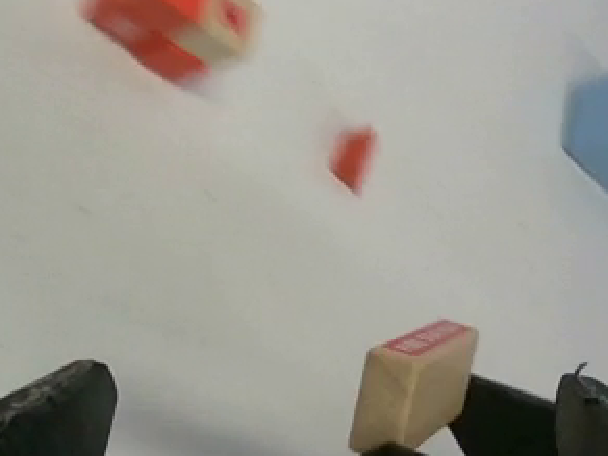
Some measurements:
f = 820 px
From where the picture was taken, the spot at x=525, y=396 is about 24.8 cm away.
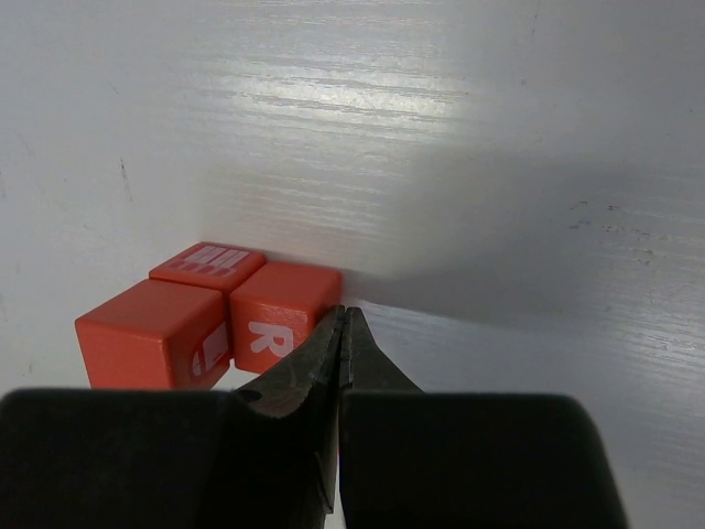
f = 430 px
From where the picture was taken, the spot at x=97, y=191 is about 17.0 cm away.
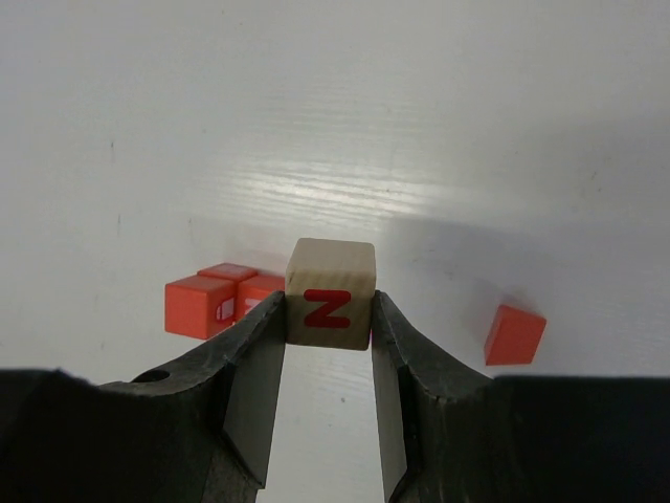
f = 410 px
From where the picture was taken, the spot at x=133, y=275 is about 31.2 cm away.
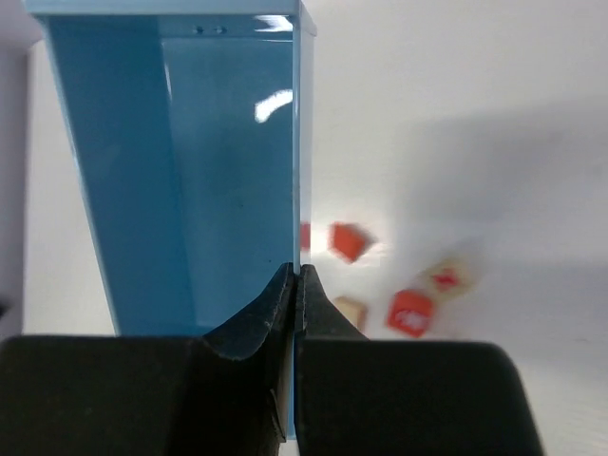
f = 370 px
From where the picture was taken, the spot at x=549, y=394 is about 27.6 cm away.
